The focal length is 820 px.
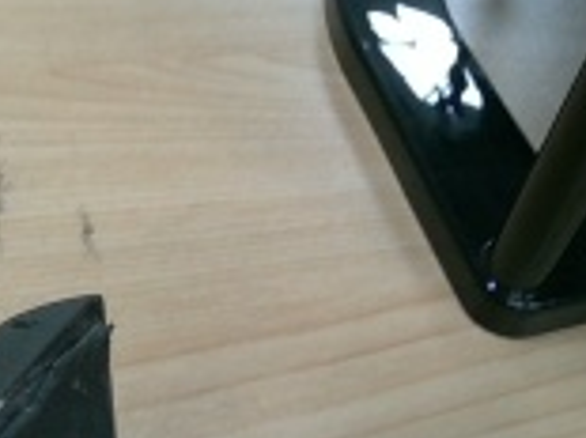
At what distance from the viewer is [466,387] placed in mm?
195

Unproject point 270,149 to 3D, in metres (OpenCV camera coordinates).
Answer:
(-0.006, -0.020, 0.241)

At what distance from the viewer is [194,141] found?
0.24m

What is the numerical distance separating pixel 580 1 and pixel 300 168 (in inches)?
5.66

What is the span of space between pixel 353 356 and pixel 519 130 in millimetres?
91

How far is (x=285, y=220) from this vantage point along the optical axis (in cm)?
22.4

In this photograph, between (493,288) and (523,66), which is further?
(523,66)

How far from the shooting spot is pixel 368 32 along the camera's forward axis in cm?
26.4

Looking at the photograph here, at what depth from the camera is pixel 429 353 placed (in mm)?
200

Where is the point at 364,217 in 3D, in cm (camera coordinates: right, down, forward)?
(2.0, 0.0, 22.9)

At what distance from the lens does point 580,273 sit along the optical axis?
0.21 meters

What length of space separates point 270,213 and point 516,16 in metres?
0.13

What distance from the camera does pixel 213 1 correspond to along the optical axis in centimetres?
28.6

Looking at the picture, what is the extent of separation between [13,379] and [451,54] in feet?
0.69

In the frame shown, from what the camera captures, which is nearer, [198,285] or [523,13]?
[198,285]

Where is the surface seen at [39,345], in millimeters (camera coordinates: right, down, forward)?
(-26, 13, 84)

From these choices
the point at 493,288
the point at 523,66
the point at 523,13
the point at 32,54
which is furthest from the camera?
the point at 523,13

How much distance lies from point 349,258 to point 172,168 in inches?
2.20

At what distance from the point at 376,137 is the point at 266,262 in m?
0.06

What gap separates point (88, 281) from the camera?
20.2cm

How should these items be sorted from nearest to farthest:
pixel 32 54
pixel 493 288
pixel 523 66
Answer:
pixel 493 288
pixel 32 54
pixel 523 66

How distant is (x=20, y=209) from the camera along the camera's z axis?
0.21m

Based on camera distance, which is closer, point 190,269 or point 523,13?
point 190,269
